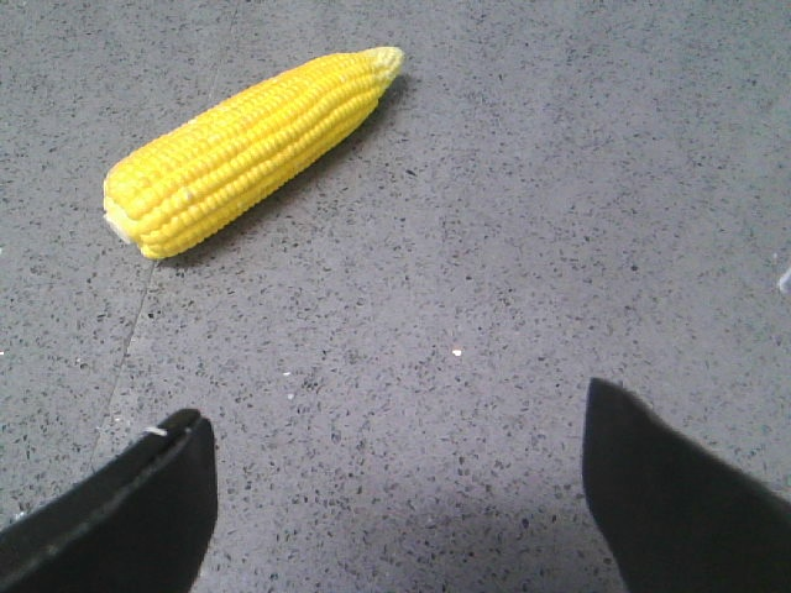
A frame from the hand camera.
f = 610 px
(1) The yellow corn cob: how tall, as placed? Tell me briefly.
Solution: It's 4.6 centimetres tall.
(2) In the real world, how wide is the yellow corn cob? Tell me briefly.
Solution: Something like 4.7 centimetres.
